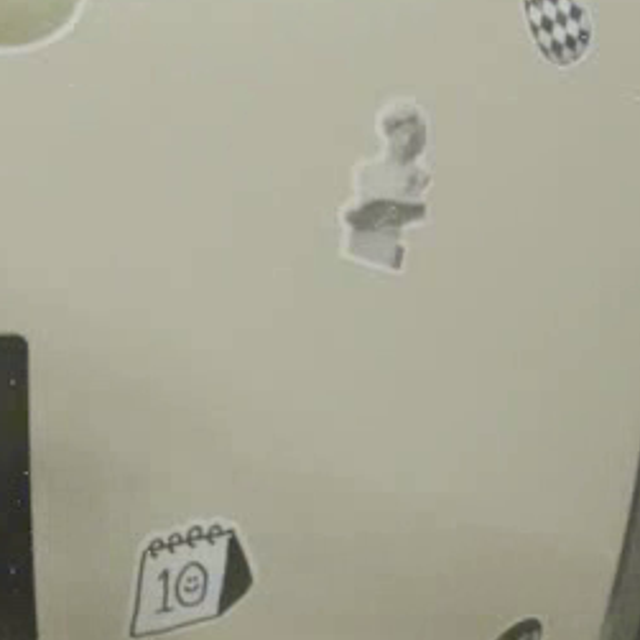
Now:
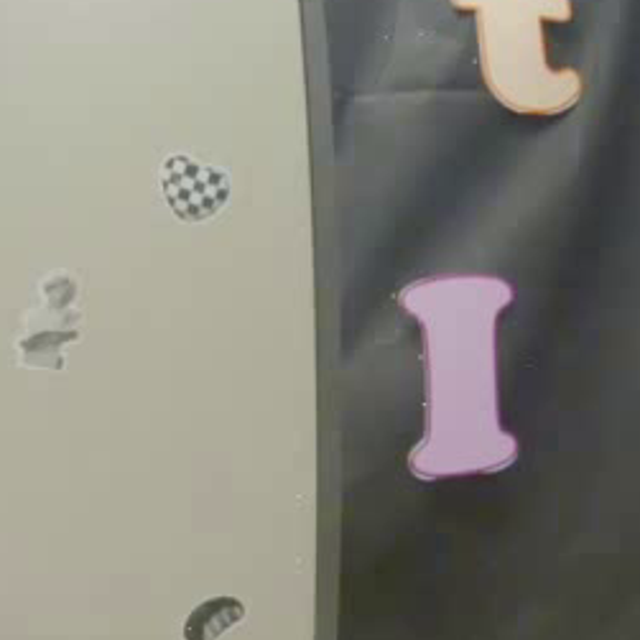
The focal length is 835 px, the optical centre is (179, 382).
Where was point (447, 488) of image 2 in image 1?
out of view
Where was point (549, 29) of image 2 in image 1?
out of view
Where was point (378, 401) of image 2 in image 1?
out of view
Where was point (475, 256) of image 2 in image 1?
out of view
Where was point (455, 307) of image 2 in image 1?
out of view
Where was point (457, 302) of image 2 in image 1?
out of view
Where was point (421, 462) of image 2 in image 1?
out of view
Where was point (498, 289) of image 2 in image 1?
out of view
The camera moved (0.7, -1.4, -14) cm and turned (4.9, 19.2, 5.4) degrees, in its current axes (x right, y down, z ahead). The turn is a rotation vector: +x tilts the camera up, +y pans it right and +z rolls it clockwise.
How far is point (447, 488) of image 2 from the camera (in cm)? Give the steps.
Match in image 1: out of view, so can't triangulate
Depth ≈ 111.5 cm
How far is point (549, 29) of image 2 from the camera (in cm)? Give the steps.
Match in image 1: out of view, so can't triangulate
Depth ≈ 105.2 cm
